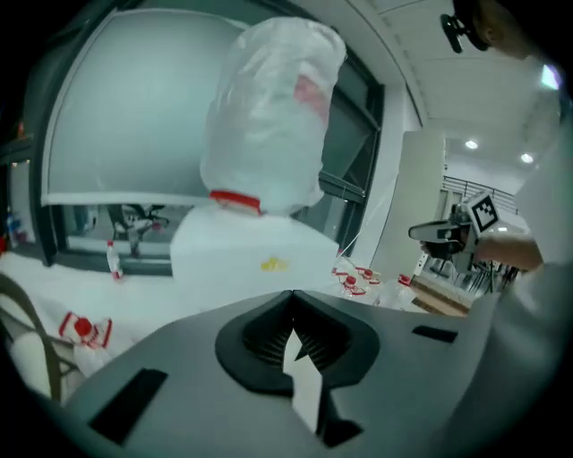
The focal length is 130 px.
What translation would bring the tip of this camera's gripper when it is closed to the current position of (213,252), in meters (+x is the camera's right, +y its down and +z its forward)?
(-0.102, -0.020, 0.048)

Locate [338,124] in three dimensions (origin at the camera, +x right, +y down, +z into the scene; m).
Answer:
(0.469, -0.937, 1.025)

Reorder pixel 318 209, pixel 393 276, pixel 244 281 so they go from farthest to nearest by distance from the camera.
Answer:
1. pixel 318 209
2. pixel 393 276
3. pixel 244 281

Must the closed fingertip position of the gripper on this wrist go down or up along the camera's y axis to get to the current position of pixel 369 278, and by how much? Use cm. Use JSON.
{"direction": "down", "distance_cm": 32.2}

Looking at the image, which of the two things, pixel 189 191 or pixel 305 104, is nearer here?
pixel 305 104

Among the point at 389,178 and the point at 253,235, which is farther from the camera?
the point at 389,178

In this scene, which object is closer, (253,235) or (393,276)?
(253,235)

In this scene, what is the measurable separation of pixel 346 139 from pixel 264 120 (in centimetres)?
135.6

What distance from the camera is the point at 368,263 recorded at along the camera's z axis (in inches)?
48.72

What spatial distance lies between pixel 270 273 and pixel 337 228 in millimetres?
1476

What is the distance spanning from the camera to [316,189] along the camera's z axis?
298 mm

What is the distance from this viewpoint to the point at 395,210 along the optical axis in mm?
1062

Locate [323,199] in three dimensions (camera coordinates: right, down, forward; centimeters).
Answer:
(40.4, -30.1, 147.7)

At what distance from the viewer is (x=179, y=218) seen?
0.64 m

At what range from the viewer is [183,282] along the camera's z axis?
15.1cm

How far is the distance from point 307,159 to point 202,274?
251 millimetres

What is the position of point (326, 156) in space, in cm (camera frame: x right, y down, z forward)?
(36.5, -66.9, 116.9)

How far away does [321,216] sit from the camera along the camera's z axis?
1564 millimetres

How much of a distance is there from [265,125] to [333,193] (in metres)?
0.98

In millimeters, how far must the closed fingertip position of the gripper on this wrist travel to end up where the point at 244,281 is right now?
111

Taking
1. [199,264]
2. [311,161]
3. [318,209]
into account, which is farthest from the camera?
[318,209]

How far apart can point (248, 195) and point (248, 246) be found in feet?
0.31

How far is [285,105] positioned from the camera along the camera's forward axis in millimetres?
171

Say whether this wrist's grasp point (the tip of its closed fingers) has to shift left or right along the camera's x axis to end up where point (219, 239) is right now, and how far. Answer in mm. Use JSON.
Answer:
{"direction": "left", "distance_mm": 100}

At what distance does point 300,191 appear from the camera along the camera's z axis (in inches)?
10.42

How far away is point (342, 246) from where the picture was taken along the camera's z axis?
59.16 inches

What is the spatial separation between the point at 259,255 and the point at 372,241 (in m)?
1.37
